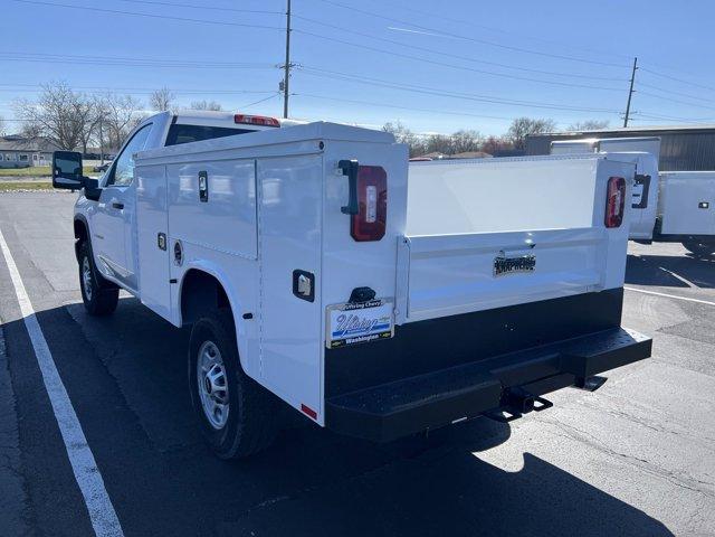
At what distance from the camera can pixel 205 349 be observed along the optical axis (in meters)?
3.80

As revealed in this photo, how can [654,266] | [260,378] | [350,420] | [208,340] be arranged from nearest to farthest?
[350,420] < [260,378] < [208,340] < [654,266]

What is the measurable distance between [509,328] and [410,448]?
1.19m

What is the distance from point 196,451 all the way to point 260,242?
1.70 meters

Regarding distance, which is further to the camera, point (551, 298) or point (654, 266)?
point (654, 266)

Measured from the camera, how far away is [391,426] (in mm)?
2500

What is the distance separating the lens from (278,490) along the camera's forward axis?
3348 mm

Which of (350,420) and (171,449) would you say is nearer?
(350,420)

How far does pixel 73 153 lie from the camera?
20.4ft

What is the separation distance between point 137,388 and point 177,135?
2.20 metres

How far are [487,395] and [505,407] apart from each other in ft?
1.33

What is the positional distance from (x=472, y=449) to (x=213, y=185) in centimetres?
244

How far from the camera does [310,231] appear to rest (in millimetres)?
2531

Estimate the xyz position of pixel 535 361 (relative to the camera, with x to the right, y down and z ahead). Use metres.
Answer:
(0.99, 0.52, 3.21)

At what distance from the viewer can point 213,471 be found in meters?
3.55

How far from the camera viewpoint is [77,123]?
68.4m

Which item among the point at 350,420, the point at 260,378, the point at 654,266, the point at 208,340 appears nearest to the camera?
the point at 350,420

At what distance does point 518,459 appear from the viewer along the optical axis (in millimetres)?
3814

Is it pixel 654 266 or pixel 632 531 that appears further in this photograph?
pixel 654 266

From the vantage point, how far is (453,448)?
395 centimetres

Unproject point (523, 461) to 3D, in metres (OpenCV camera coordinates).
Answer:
(1.09, 1.27, 3.79)

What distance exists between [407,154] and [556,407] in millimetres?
3003

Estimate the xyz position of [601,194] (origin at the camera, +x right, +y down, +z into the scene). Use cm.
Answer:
(153, -47, 362)
